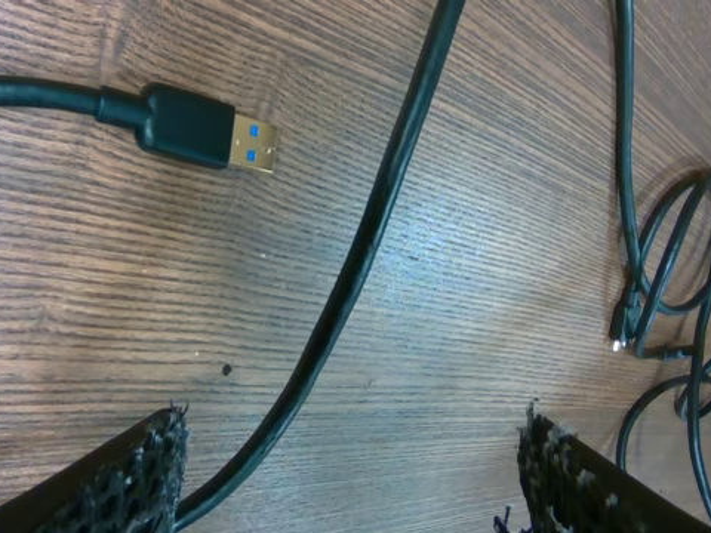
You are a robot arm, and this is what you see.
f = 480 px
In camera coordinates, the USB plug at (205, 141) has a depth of 108 mm.
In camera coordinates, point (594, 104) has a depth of 191 mm.
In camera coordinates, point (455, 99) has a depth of 154 mm.
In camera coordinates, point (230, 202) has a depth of 126 mm.
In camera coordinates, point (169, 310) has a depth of 126 mm.
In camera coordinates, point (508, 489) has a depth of 254 mm.
